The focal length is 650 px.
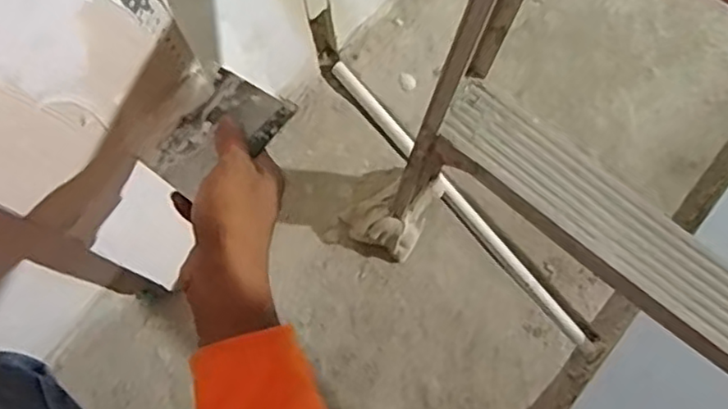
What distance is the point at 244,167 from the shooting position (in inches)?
16.83

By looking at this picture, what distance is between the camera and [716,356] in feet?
1.879

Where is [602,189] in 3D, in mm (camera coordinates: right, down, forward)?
(222, -14, 604)

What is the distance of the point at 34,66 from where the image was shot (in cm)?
38.7

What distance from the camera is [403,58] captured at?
0.924 m

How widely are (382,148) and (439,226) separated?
13.4cm

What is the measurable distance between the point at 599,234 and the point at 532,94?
357 millimetres

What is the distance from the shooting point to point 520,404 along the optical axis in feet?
2.637

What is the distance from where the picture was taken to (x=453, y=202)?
86.0cm

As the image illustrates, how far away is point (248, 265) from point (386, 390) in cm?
46.4

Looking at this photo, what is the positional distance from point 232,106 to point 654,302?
1.337ft

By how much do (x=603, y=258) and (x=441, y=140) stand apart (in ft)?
0.614

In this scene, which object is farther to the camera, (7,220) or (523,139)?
(523,139)

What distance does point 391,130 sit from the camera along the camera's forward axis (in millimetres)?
899

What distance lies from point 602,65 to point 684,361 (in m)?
0.410

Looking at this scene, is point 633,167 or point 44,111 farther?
point 633,167

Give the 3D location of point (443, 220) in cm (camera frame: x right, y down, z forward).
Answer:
(10.5, 2.1, 85.7)

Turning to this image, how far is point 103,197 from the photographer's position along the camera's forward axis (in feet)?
1.764

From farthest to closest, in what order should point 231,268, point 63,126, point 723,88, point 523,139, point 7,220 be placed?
point 723,88
point 523,139
point 7,220
point 63,126
point 231,268

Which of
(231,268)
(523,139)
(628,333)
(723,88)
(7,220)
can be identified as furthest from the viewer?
(723,88)

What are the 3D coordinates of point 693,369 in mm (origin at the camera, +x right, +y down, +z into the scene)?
(388, 194, 762)

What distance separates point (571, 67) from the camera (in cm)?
91.1

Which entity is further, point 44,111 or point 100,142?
point 100,142
